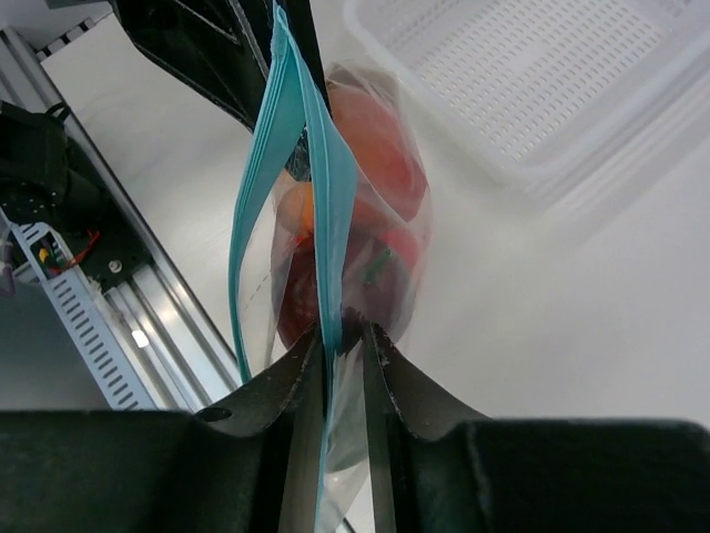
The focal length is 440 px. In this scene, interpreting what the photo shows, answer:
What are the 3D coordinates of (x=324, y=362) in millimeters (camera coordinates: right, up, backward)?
(-9, -26, -125)

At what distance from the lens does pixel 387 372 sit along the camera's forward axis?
98 millimetres

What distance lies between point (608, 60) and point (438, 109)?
0.836 feet

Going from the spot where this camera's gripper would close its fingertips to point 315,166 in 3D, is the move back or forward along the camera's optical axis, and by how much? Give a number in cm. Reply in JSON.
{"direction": "back", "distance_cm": 3.1}

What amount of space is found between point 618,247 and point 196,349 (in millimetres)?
443

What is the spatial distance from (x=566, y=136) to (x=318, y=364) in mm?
460

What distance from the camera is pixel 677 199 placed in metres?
0.444

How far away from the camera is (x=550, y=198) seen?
0.456 meters

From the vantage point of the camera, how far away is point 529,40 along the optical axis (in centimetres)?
50.0

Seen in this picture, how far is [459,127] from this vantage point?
37.6cm

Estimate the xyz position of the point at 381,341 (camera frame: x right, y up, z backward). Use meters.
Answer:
(0.007, -0.020, -0.121)

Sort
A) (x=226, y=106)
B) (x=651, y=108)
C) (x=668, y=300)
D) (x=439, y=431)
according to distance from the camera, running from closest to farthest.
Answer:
(x=439, y=431) < (x=226, y=106) < (x=668, y=300) < (x=651, y=108)

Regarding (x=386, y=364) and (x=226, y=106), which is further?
(x=226, y=106)

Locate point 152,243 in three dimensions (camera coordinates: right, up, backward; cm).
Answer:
(-22.5, 3.0, -48.2)

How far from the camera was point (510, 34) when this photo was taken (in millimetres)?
504

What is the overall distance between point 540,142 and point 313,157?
0.424m

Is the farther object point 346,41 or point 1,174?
point 346,41

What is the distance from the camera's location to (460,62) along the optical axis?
0.500 m

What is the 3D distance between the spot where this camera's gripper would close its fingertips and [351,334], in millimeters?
5

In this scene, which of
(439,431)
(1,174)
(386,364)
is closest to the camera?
(439,431)

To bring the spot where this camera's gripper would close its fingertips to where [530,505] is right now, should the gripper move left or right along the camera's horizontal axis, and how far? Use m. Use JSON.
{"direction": "right", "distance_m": 0.016}

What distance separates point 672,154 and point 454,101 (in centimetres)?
23.7

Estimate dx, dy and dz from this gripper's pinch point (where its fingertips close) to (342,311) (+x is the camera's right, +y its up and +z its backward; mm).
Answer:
(0, 7, 7)

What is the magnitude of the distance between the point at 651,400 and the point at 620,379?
0.032m

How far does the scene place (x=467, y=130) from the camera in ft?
1.227

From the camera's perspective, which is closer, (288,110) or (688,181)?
(288,110)

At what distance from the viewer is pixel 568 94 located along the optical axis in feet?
1.572
